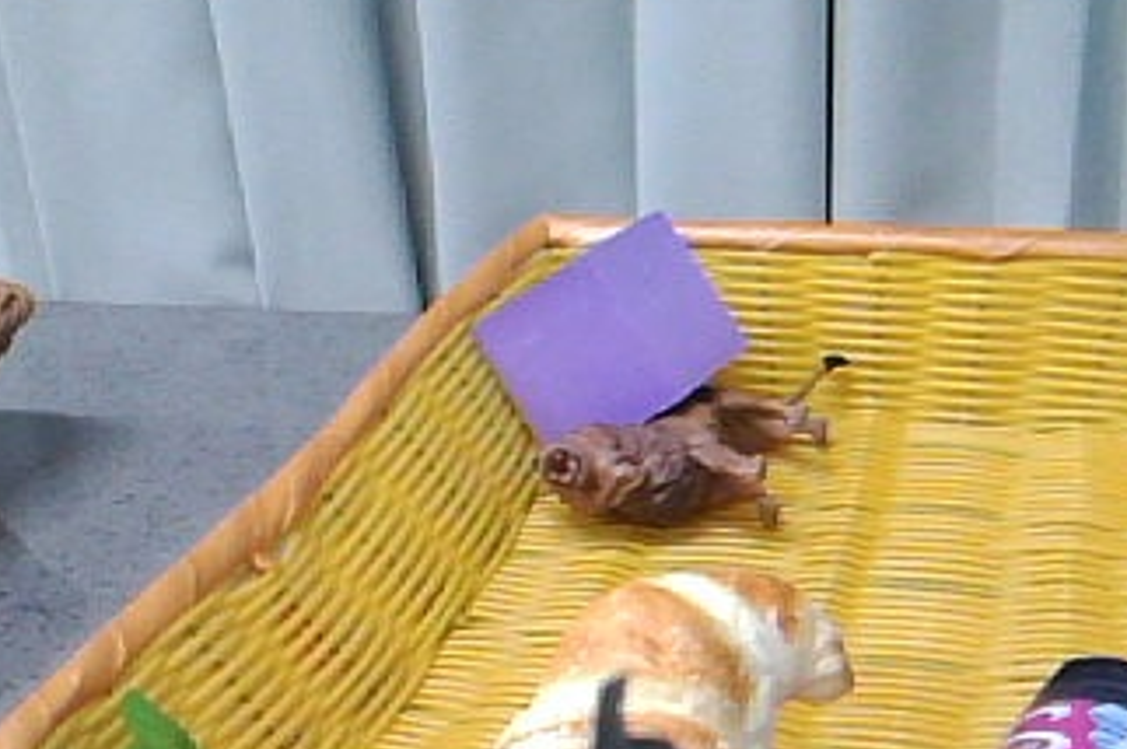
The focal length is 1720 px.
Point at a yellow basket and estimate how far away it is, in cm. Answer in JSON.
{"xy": [1100, 449], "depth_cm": 59.3}
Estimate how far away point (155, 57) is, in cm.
80.9
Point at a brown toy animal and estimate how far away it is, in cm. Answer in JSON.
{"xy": [694, 460], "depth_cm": 55.0}
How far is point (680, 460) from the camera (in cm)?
55.0
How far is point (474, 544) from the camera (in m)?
0.553
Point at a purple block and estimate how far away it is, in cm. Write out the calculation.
Location: (624, 327)
Edges: (514, 402), (705, 277)
Apparent size = sqrt((705 - 514)^2 + (402 - 277)^2) = 228 px
Actual size ≈ 7.9 cm
Distance = focal length * actual size / apparent size = 1720 * 7.9 / 228 = 59.6 cm
